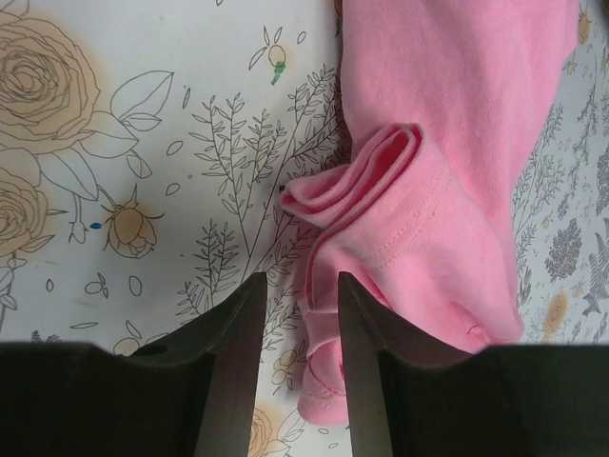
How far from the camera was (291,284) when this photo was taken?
0.592 ft

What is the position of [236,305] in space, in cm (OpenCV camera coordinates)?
(-1.9, 2.0, 10.6)

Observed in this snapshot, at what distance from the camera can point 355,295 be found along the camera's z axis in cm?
11.4

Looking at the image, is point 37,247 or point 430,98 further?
point 430,98

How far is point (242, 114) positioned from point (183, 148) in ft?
0.091

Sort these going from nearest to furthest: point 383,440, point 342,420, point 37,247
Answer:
point 383,440 < point 37,247 < point 342,420

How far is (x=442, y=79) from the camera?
0.147 metres

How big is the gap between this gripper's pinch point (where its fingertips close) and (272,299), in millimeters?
33

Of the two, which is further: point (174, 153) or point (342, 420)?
point (342, 420)

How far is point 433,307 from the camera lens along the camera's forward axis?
18.4 centimetres

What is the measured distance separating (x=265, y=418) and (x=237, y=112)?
14.7cm

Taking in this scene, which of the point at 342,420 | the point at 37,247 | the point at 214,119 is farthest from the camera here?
the point at 342,420

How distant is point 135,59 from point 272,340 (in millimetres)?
131

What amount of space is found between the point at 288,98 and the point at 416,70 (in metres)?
0.053

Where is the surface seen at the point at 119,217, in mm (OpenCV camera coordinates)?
(-67, -5, 134)

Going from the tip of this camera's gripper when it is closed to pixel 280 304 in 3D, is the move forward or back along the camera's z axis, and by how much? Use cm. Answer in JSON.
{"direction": "forward", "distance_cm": 3.0}

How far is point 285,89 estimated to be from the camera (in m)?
0.159

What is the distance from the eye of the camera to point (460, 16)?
0.446 feet

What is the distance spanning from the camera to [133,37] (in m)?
0.126

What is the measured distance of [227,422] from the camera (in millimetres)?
75

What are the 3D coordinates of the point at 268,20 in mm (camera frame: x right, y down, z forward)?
(-14, -85, 149)

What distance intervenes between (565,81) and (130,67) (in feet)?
0.977

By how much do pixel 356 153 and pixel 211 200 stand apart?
0.214 feet

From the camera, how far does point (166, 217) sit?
5.64 inches

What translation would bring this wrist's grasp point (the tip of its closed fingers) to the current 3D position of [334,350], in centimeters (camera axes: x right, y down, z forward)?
(1.5, 3.4, 1.9)

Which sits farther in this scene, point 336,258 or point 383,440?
point 336,258

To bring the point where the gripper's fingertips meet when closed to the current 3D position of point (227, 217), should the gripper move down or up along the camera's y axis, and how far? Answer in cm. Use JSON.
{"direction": "up", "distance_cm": 2.5}
